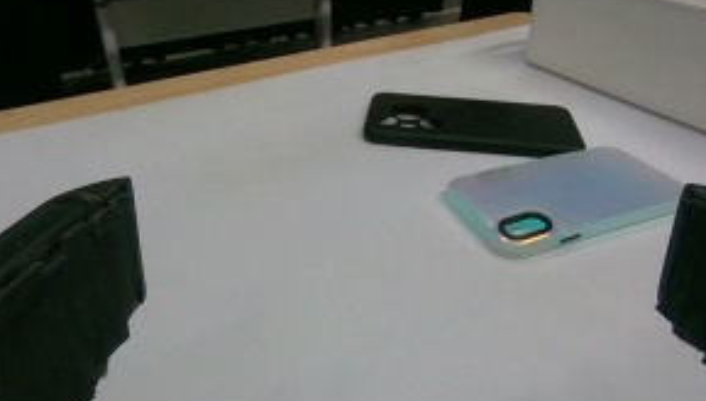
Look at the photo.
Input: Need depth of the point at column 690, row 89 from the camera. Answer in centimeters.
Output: 41.9 cm.
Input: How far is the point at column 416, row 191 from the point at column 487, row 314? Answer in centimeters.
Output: 10.8 cm.
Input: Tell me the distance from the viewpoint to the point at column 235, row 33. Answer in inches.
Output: 83.9 in.
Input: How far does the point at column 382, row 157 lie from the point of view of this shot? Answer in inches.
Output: 15.1 in.
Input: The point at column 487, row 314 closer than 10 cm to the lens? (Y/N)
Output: N.
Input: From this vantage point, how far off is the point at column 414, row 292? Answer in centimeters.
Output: 27.2 cm.
